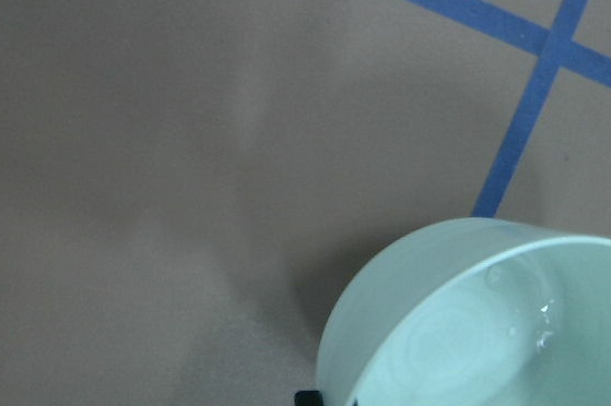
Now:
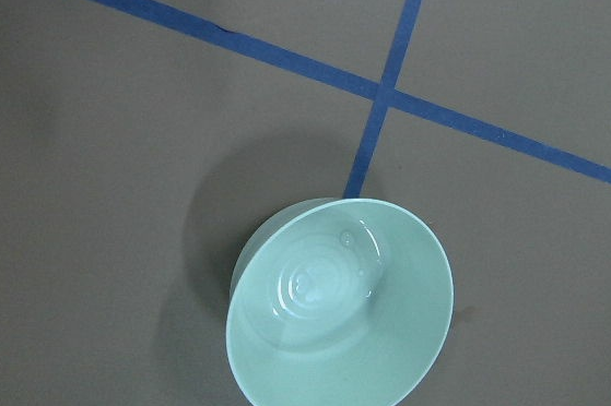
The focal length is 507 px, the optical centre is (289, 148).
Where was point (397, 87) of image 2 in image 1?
[576, 38]
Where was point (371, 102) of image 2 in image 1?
[534, 57]
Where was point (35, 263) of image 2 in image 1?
[35, 269]
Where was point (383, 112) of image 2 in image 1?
[550, 75]
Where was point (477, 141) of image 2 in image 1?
out of view
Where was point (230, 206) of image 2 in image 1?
[313, 204]
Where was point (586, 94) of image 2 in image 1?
out of view
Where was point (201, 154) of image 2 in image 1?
[275, 125]
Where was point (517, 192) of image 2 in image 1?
out of view
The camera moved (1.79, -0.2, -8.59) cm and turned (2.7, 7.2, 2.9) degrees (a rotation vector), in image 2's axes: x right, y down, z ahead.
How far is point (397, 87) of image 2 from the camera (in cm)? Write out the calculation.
In image 1: (576, 38)
Lens distortion: small
Without the rotation = (576, 38) rotated by (-2.7, -7.2, -2.9) degrees = (490, 57)
Shift in x = 490 - 397 = 93 px
Pixels from centre = 490 - 289 = 201 px
Depth = (focal length * move right - pixels from centre * move ahead) / shift = (507 * 1.79 - 201 * (-8.59)) / 93 = (907.53 - (-1726.59)) / 93 = 2634.12 / 93 = 28.3 cm
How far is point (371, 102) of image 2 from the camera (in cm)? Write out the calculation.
In image 1: (534, 57)
Lens distortion: small
Without the rotation = (534, 57) rotated by (-2.7, -7.2, -2.9) degrees = (454, 75)
Shift in x = 454 - 371 = 83 px
Pixels from centre = 454 - 289 = 165 px
Depth = (focal length * move right - pixels from centre * move ahead) / shift = (507 * 1.79 - 165 * (-8.59)) / 83 = (907.53 - (-1417.35)) / 83 = 2324.88 / 83 = 28.0 cm
